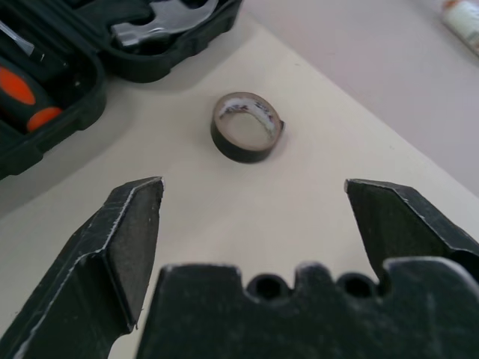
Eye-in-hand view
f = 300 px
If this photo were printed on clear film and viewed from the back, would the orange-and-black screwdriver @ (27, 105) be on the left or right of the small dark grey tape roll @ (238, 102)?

right

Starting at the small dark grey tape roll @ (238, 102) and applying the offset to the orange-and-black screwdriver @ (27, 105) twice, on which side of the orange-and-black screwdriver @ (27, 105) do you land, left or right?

left

